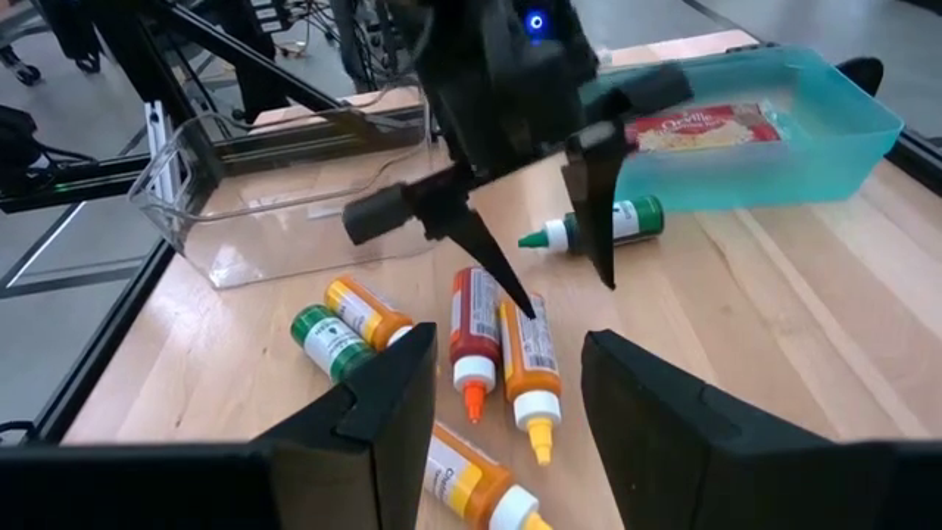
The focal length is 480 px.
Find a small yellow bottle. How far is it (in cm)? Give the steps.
Pixel: (532, 370)
Edges: (506, 382), (558, 378)
Size in the image = sqrt((558 - 506)**2 + (382 - 378)**2) = 52 px
Physical size ~ 3.3 cm
Depth = focal length * physical size / size in the image = 480 * 3.3 / 52 = 30.5 cm
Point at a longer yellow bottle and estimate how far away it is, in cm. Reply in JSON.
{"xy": [468, 480], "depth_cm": 25.2}
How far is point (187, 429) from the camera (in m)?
0.341
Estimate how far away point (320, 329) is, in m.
0.348
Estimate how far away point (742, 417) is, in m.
0.064
